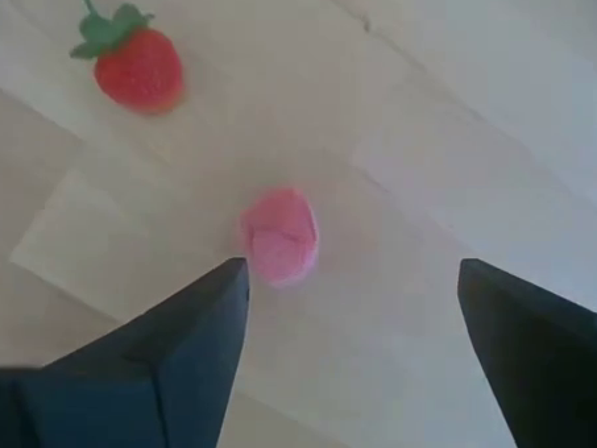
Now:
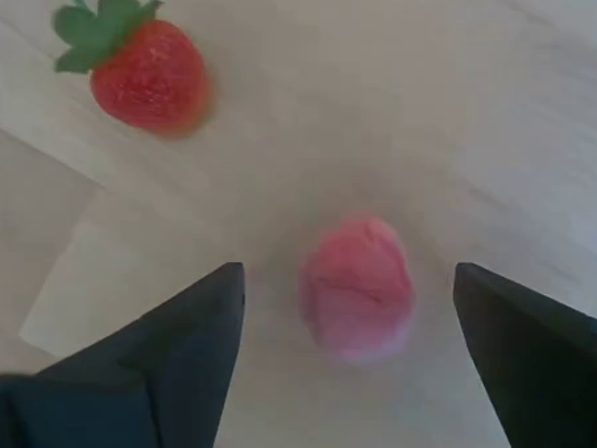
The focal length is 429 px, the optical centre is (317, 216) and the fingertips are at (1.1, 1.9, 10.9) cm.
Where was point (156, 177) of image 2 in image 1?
[134, 143]
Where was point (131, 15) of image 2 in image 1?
[133, 23]
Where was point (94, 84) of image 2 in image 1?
[97, 69]
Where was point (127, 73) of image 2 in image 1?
[124, 64]
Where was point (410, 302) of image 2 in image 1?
[316, 245]
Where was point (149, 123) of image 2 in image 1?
[135, 103]
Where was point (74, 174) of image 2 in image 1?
[66, 134]
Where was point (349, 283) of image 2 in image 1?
[275, 228]
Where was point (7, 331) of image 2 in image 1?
[0, 255]
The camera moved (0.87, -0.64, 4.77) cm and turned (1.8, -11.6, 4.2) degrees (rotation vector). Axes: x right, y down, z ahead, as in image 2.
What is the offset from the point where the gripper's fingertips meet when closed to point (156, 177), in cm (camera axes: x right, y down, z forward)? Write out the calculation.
Match in image 1: (134, 143)
Lens distortion: small
Corrected for the turn = (134, 143) rotated by (-1.8, 11.6, -4.2) degrees = (226, 171)
Disparity in x = 226 − 156 = 70 px
Pixels from centre = 226 − 317 = -91 px
Depth = (focal length × move right − pixels from centre × move ahead) / disparity = (429 × 0.87 − (-91) × 4.77) / 70 = (373.23 − (-434.07)) / 70 = 807.3 / 70 = 11.5 cm
Right of the camera = (x − centre x) × depth / focal length = (156 − 317) × 11.5 / 429 = -4.3 cm
Down from the camera = (y − centre y) × depth / focal length = (177 − 216) × 11.5 / 429 = -1.0 cm
From the fingertips = (right, down, depth) − fingertips = (-4.3, -1.0, 11.5) − (1.1, 1.9, 10.9) = (-5.4, -2.9, 0.6) cm
Between the fingers? no
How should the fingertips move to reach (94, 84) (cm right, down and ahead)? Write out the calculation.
Match in image 1: (97, 69)
Lens distortion: small
Corrected for the turn = (97, 69) rotated by (-1.8, 11.6, -4.2) degrees = (191, 107)
Disparity in x = 191 − 94 = 97 px
Pixels from centre = 191 − 317 = -126 px
Depth = (focal length × move right − pixels from centre × move ahead) / disparity = (429 × 0.87 − (-126) × 4.77) / 97 = (373.23 − (-601.02)) / 97 = 974.25 / 97 = 10.0 cm
Right of the camera = (x − centre x) × depth / focal length = (94 − 317) × 10.0 / 429 = -5.2 cm
Down from the camera = (y − centre y) × depth / focal length = (84 − 216) × 10.0 / 429 = -3.1 cm
From the fingertips = (right, down, depth) − fingertips = (-5.2, -3.1, 10.0) − (1.1, 1.9, 10.9) = (-6.3, -5.0, -0.9) cm
Between the fingers? no
